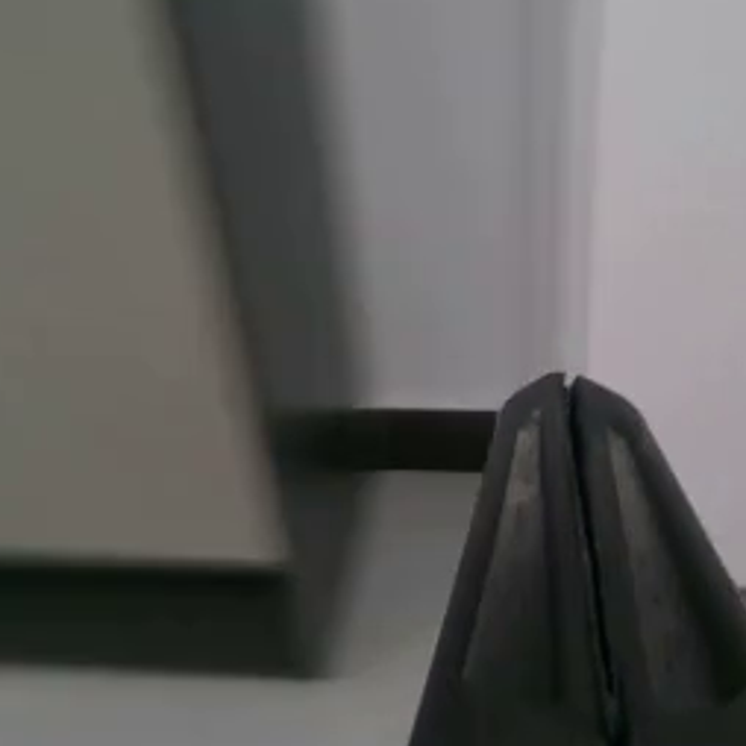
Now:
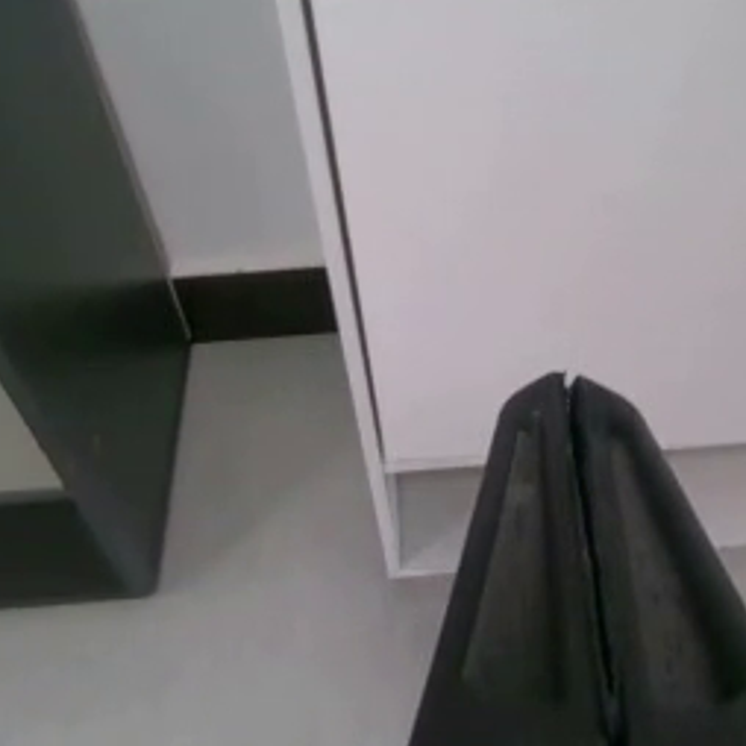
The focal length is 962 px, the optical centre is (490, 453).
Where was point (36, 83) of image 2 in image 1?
[314, 228]
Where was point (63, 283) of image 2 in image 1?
[309, 390]
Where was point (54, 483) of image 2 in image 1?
[274, 555]
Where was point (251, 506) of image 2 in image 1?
[423, 612]
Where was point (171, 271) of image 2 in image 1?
[373, 402]
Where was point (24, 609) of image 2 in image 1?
[215, 679]
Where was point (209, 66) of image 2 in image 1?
[443, 228]
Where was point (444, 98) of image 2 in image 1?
[677, 257]
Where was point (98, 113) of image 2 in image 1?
[346, 258]
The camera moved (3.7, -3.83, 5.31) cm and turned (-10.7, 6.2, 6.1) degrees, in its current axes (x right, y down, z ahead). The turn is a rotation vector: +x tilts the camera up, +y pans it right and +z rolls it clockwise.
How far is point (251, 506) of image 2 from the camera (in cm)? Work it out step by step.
In image 1: (423, 612)
Lens distortion: small
Without the rotation = (423, 612) rotated by (10.7, -6.2, -6.1) degrees = (327, 444)
Parallax in x = 327 − 251 = 76 px
Pixels from centre = 327 − 490 = -163 px
Depth = (focal length × move right − pixels from centre × move ahead) / parallax = (962 × 3.7 − (-163) × 5.31) / 76 = (3559.4 − (-865.53)) / 76 = 4424.93 / 76 = 58.2 cm
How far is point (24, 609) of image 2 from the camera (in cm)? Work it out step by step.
In image 1: (215, 679)
Lens distortion: small
Without the rotation = (215, 679) rotated by (10.7, -6.2, -6.1) degrees = (125, 534)
Parallax in x = 125 − 24 = 101 px
Pixels from centre = 125 − 490 = -365 px
Depth = (focal length × move right − pixels from centre × move ahead) / parallax = (962 × 3.7 − (-365) × 5.31) / 101 = (3559.4 − (-1938.15)) / 101 = 5497.55 / 101 = 54.4 cm
